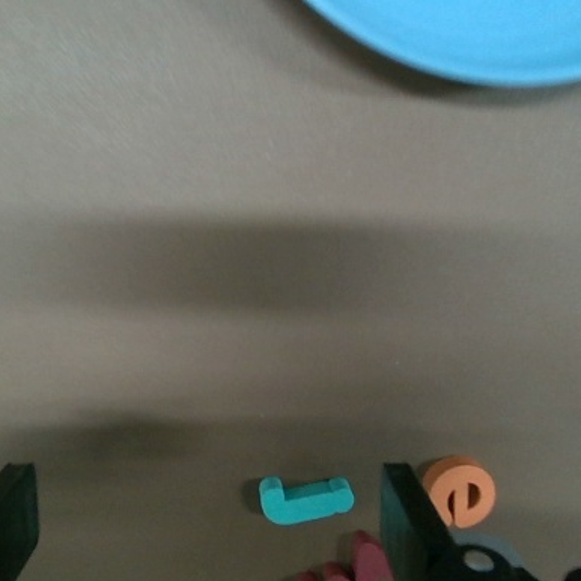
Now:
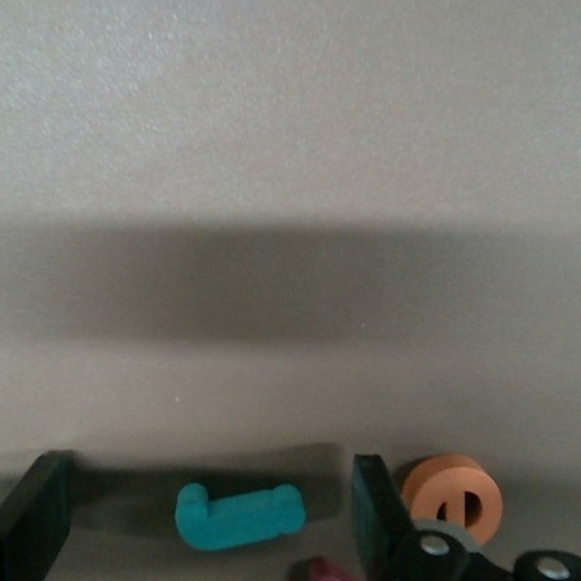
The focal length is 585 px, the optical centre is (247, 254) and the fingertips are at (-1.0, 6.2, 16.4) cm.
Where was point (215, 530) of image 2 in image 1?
[289, 510]
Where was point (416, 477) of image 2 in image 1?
[431, 474]
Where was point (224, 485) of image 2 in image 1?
[285, 471]
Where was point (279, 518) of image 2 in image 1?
[335, 502]
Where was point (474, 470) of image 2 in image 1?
[476, 467]
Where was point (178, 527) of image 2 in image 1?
[263, 506]
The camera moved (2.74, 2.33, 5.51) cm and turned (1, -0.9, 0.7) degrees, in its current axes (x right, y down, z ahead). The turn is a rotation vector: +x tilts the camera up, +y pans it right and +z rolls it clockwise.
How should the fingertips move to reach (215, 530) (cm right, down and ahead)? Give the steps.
In image 1: (289, 510)
Lens distortion: small
With the camera's turn undone = (289, 510) rotated by (-1, 0.9, -0.7) degrees = (302, 522)
Parallax in x = 302 - 215 = 87 px
Pixels from centre = 302 - 247 = 55 px
Depth = (focal length × move right - pixels from centre × move ahead) / parallax = (585 × 2.74 - 55 × 5.51) / 87 = (1602.9 - 303.05) / 87 = 1299.85 / 87 = 14.9 cm
Right of the camera = (x - centre x) × depth / focal length = (215 - 247) × 14.9 / 585 = -0.8 cm
Down from the camera = (y - centre y) × depth / focal length = (530 - 254) × 14.9 / 585 = 7.0 cm
From the fingertips = (right, down, depth) - fingertips = (-0.8, 7.0, 14.9) - (-1.0, 6.2, 16.4) = (0.2, 0.8, -1.5) cm
Between the fingers? yes
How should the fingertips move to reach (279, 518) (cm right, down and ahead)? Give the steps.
In image 1: (335, 502)
Lens distortion: small
With the camera's turn undone = (335, 502) rotated by (-1, 0.9, -0.7) degrees = (348, 514)
Parallax in x = 348 - 279 = 69 px
Pixels from centre = 348 - 247 = 101 px
Depth = (focal length × move right - pixels from centre × move ahead) / parallax = (585 × 2.74 - 101 × 5.51) / 69 = (1602.9 - 556.51) / 69 = 1046.39 / 69 = 15.2 cm
Right of the camera = (x - centre x) × depth / focal length = (279 - 247) × 15.2 / 585 = 0.8 cm
Down from the camera = (y - centre y) × depth / focal length = (518 - 254) × 15.2 / 585 = 6.9 cm
From the fingertips = (right, down, depth) - fingertips = (0.8, 6.9, 15.2) - (-1.0, 6.2, 16.4) = (1.8, 0.7, -1.2) cm
Between the fingers? yes
